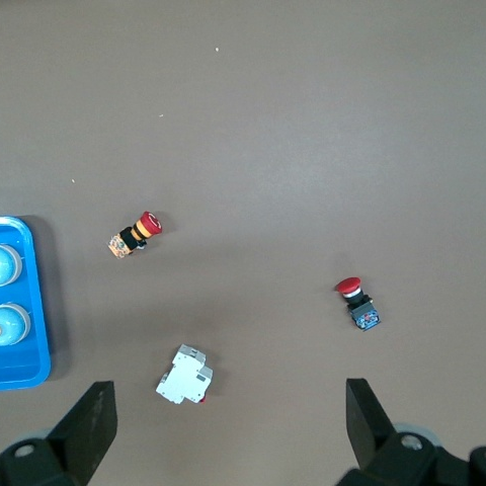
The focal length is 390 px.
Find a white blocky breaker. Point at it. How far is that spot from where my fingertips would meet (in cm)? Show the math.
Where the fingertips would meet: pixel (230, 387), depth ≈ 16.4 cm
White blocky breaker: pixel (187, 380), depth ≈ 59.6 cm
Forward = object depth − fingertip depth = 59.6 − 16.4 = 43.2 cm
Right of the fingertips ≈ -9.4 cm
Down from the fingertips ≈ 14.7 cm
Total distance = √(forward² + right² + down²) = √(43.2² + (-9.4)² + 14.7²) = 46.6 cm
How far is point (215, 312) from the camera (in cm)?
62.2
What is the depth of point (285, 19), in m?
0.577
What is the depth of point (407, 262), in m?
0.619
